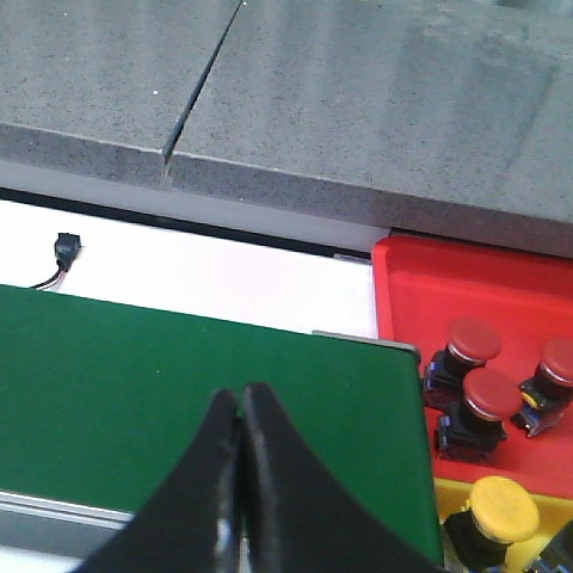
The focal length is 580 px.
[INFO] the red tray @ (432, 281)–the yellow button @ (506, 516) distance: 27.2 cm
